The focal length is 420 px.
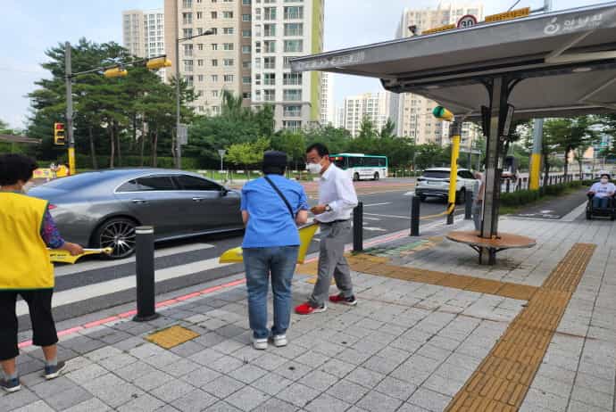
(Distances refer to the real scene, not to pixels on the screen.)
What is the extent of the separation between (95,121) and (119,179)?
3491cm

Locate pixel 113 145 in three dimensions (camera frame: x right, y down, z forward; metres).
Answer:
(-20.55, -6.38, 44.47)

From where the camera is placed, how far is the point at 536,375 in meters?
3.08

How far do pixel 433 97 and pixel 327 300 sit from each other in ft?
16.6

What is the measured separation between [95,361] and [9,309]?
826 millimetres

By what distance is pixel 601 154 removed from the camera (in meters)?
28.6

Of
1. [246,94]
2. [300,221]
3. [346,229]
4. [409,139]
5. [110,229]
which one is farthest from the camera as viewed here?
[246,94]

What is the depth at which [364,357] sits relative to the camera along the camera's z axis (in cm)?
337

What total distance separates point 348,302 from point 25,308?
143 inches

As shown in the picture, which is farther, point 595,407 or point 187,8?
point 187,8

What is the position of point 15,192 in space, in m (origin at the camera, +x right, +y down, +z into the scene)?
(-1.92, -0.09, 2.76)

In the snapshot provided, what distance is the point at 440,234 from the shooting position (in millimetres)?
9633

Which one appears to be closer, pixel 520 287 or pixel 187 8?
pixel 520 287

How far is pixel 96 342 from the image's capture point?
3678mm

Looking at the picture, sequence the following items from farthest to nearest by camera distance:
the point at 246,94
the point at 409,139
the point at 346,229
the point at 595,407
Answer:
the point at 246,94
the point at 409,139
the point at 346,229
the point at 595,407

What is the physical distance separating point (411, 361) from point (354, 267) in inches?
119

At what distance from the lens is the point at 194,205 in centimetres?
794

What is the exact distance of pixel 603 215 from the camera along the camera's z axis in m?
12.6

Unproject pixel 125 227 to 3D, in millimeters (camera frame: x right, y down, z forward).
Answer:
(-3006, 360, 6918)

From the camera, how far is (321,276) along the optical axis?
4270 mm

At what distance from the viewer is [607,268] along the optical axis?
6414mm

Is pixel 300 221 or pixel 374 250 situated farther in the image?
pixel 374 250

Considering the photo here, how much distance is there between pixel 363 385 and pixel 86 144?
5206 cm
